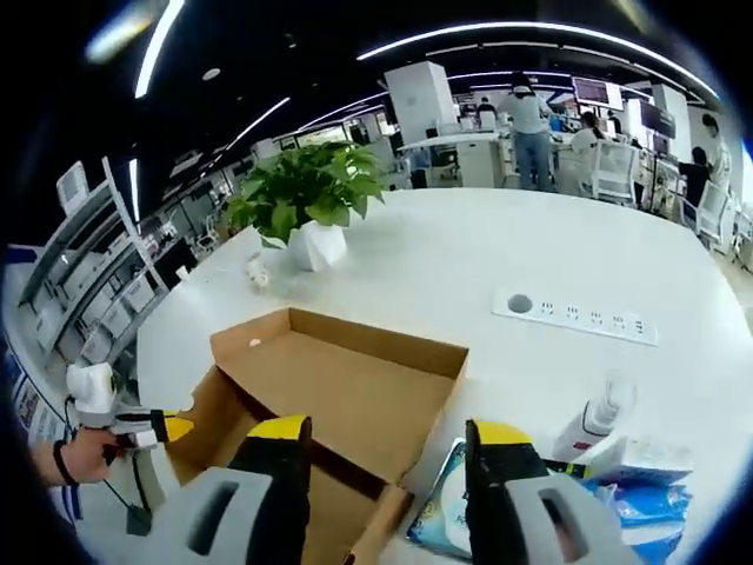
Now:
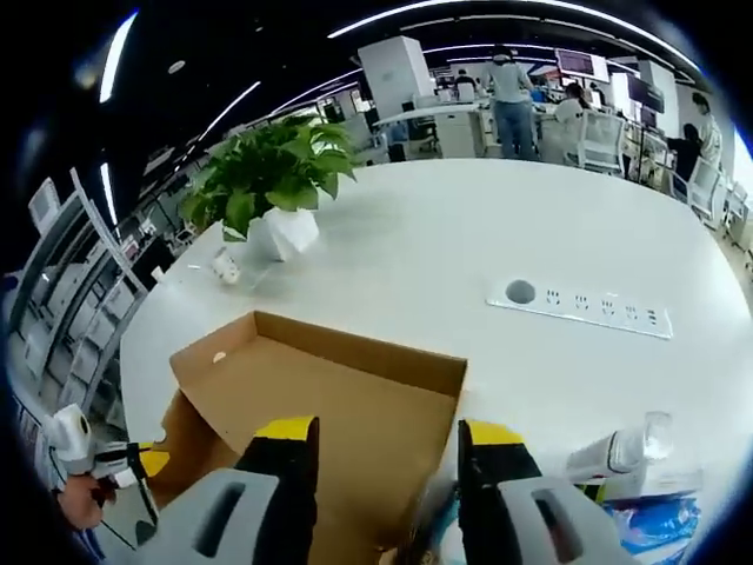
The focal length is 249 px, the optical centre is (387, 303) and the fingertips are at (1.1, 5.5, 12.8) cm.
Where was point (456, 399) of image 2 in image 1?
[455, 379]
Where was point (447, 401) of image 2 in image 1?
[447, 381]
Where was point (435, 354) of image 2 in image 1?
[439, 343]
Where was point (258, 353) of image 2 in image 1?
[289, 344]
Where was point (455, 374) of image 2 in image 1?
[456, 360]
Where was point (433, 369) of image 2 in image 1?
[437, 355]
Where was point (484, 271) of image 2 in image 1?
[490, 285]
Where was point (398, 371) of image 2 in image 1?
[405, 356]
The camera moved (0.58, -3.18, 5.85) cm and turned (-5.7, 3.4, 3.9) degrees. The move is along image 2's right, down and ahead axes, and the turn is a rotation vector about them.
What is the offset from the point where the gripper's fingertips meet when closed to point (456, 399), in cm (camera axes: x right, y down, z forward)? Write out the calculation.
In image 1: (455, 379)
Lens distortion: small
Corrected for the turn = (455, 379) rotated by (5.7, -3.4, -3.9) degrees = (442, 348)
Parallax in y = 348 - 399 = -51 px
Pixels from centre = 348 - 303 = 45 px
Depth = (focal length × move down - pixels from centre × move ahead) / parallax = (249 × (-3.18) - 45 × 5.85) / (-51) = (-791.82 - 263.25) / (-51) = -1055.07 / (-51) = 20.7 cm
Right of the camera ≈ 6.3 cm
Down from the camera ≈ 8.7 cm
From the fingertips = (right, down, depth) - fingertips = (6.3, 8.7, 20.7) - (1.1, 5.5, 12.8) = (5.2, 3.2, 7.9) cm
Would closing now pinch that exact spot? no
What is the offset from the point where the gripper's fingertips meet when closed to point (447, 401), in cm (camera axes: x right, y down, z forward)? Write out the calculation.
In image 1: (447, 381)
Lens distortion: small
Corrected for the turn = (447, 381) rotated by (5.7, -3.4, -3.9) degrees = (434, 350)
Parallax in y = 350 - 401 = -51 px
Pixels from centre = 350 - 303 = 47 px
Depth = (focal length × move down - pixels from centre × move ahead) / parallax = (249 × (-3.18) - 47 × 5.85) / (-51) = (-791.82 - 274.95) / (-51) = -1066.77 / (-51) = 20.9 cm
Right of the camera ≈ 5.4 cm
Down from the camera ≈ 8.9 cm
From the fingertips = (right, down, depth) - fingertips = (5.4, 8.9, 20.9) - (1.1, 5.5, 12.8) = (4.3, 3.4, 8.1) cm
Would closing now pinch that exact spot? no
